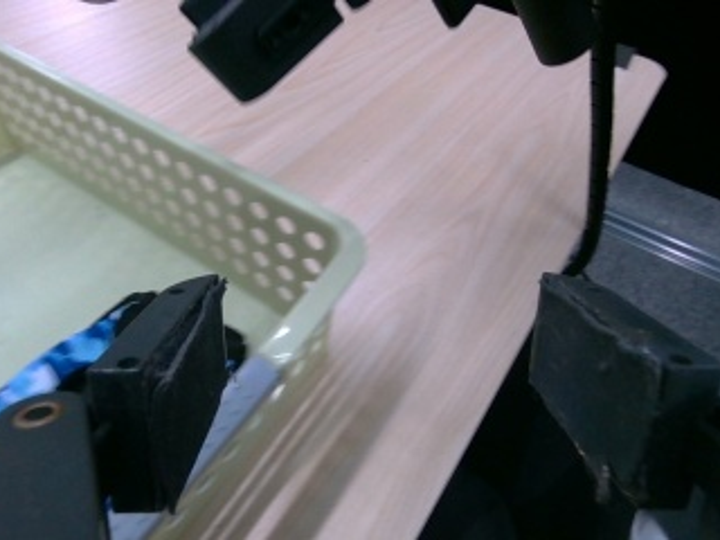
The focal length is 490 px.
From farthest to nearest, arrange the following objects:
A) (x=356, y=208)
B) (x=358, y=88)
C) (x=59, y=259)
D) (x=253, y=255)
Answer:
1. (x=358, y=88)
2. (x=356, y=208)
3. (x=59, y=259)
4. (x=253, y=255)

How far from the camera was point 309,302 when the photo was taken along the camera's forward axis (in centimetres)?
17.1

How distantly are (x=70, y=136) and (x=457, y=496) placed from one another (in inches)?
12.13

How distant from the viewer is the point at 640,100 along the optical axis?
1.472ft

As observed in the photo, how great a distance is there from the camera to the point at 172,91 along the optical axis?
39.3 cm

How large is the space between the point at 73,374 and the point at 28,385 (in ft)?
0.057

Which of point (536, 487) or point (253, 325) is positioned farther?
point (536, 487)

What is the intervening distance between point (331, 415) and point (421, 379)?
0.050 meters

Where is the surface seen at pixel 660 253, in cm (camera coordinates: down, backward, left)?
(-4.6, -135.7, -81.9)

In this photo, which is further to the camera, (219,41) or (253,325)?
(253,325)

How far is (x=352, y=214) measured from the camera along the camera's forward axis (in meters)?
0.320

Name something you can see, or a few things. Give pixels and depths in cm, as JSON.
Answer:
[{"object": "glove", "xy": [46, 372], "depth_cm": 20.3}]

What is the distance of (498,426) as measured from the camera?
0.355m

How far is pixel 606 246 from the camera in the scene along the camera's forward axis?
1.353m

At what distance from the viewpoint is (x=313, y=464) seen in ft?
0.711

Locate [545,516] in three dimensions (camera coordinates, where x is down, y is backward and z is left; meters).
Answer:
(0.156, -0.312, -0.117)

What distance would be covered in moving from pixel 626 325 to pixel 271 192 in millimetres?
157

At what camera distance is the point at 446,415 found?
0.238 meters
